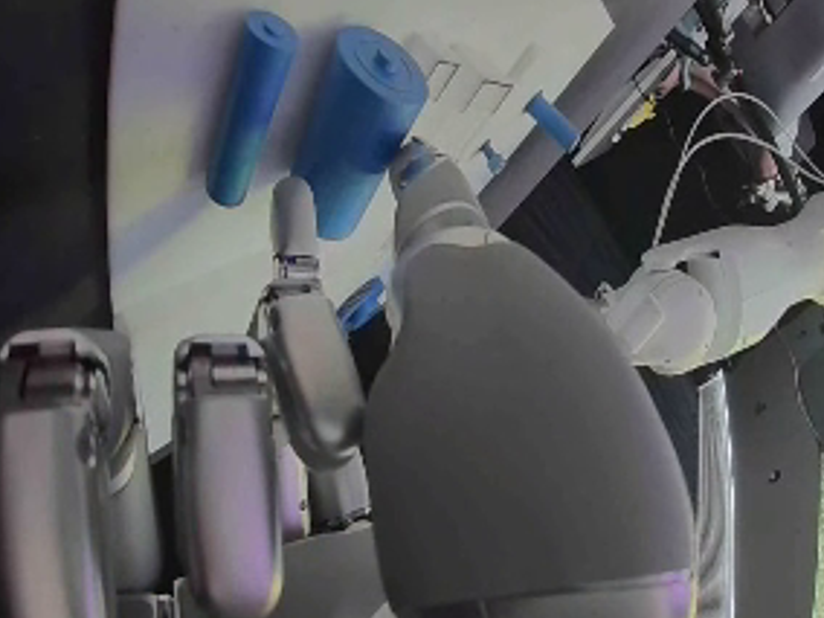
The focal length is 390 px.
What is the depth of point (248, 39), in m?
0.082
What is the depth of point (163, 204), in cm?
11.6
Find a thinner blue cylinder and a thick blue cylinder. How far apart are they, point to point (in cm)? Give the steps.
Thinner blue cylinder: pixel (250, 103), depth: about 9.2 cm
Thick blue cylinder: pixel (355, 123), depth: about 11.0 cm
Offset across the image: about 2.6 cm
Depth offset = 11.0 - 9.2 = 1.8 cm
Straight-line distance = sqrt(offset across the image^2 + depth offset^2) = sqrt(2.6^2 + 1.8^2) = 3.2 cm
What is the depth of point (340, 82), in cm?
10.6
